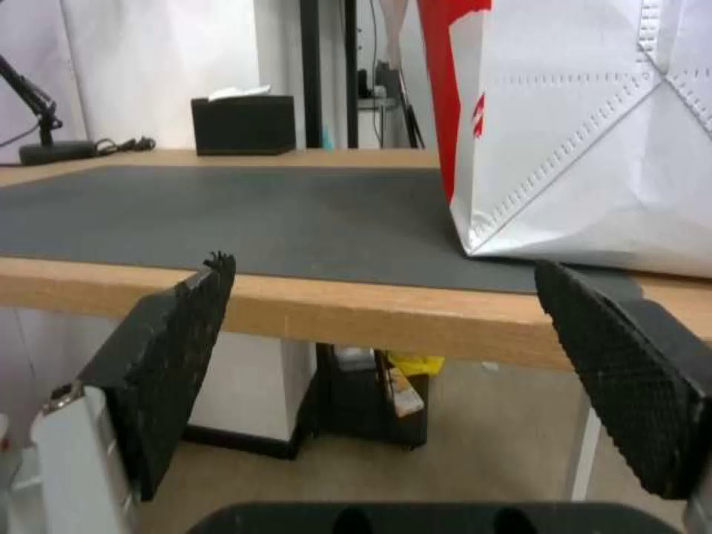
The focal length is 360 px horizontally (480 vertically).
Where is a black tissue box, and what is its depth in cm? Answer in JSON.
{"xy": [241, 124], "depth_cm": 77.5}
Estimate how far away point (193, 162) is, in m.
0.741
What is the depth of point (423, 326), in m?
0.208
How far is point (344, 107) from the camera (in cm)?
146.4
